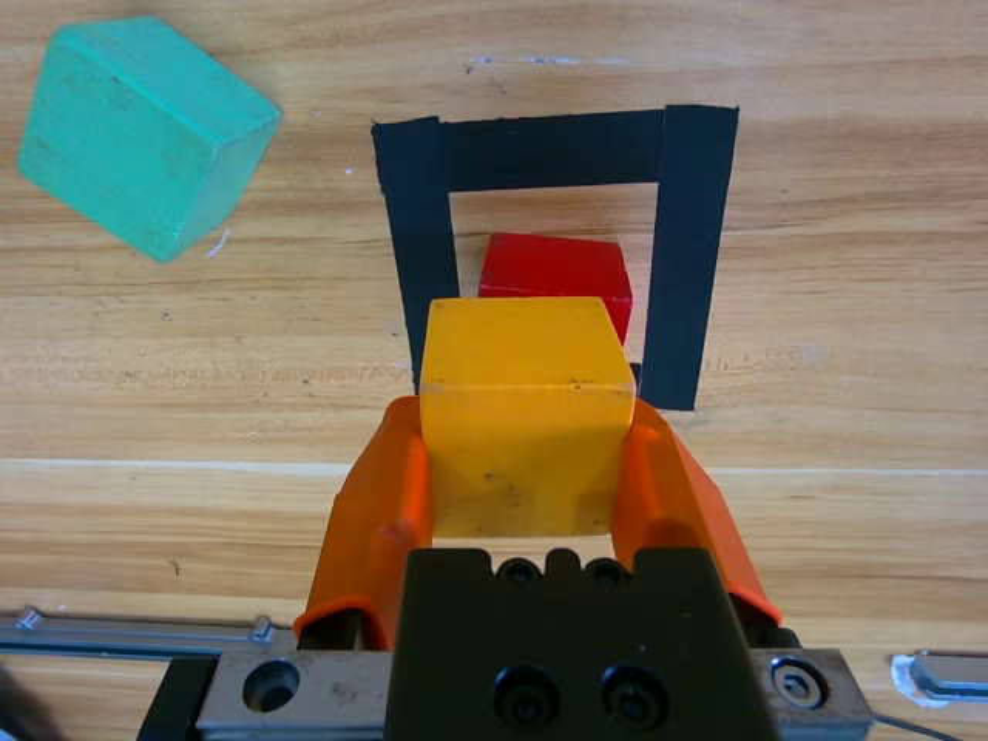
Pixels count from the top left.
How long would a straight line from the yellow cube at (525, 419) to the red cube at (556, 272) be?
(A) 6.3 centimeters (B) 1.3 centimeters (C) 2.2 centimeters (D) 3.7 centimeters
(A)
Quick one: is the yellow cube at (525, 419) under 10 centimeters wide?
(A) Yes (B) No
(A)
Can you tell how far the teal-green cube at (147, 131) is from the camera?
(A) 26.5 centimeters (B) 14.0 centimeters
(B)
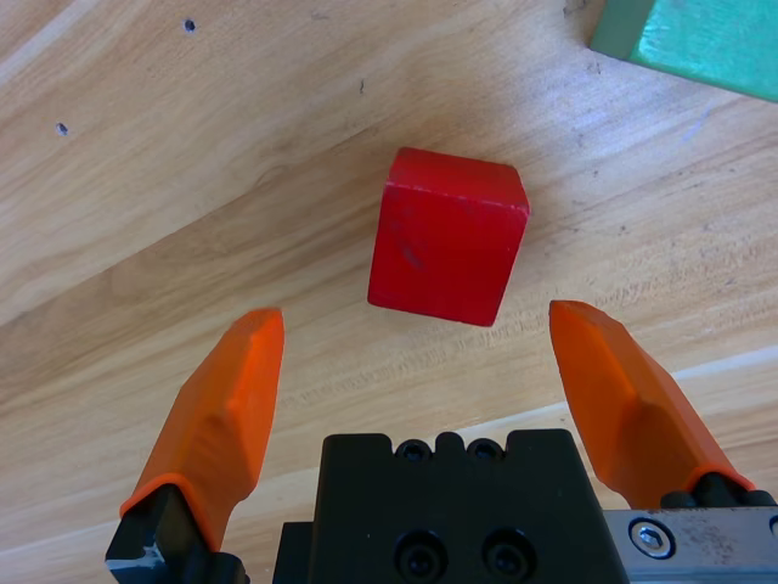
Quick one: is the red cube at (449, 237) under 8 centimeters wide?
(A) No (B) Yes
(B)
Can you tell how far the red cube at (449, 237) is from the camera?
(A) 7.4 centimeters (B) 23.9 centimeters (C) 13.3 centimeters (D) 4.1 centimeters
(C)
